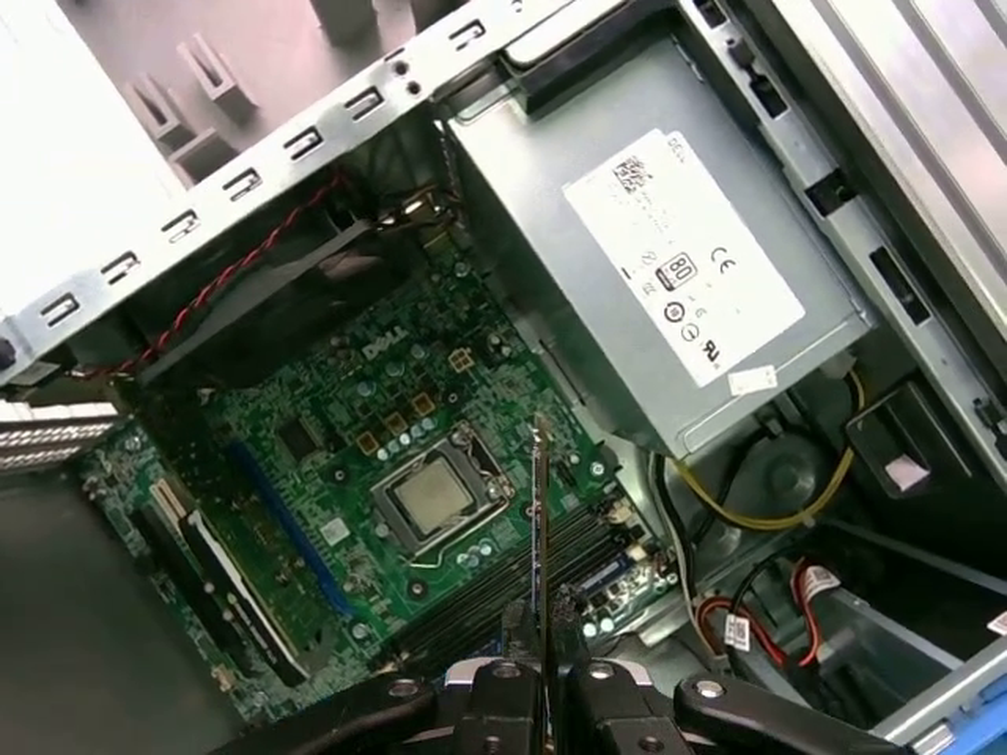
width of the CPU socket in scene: 7 cm
